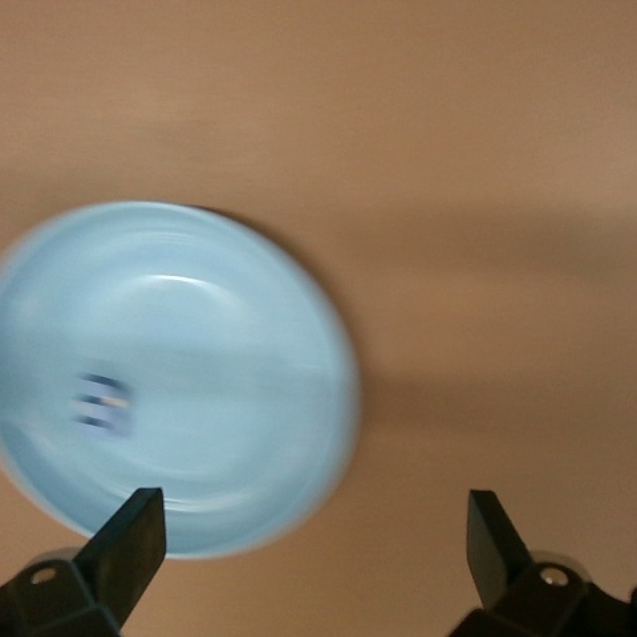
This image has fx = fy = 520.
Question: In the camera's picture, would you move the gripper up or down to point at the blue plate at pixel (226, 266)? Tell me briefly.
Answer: In the picture, up.

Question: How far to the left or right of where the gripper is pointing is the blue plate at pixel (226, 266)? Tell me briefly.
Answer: Approximately 5.3 centimeters to the left.

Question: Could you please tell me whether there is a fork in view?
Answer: No, there isn't.

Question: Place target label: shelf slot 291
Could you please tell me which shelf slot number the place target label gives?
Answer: Slot 291

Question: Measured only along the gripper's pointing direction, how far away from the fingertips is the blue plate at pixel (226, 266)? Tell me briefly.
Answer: 11.2 centimeters forward.

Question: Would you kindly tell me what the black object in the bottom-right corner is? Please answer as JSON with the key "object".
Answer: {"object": "gripper finger"}

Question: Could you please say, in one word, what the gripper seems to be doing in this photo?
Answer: Reaching

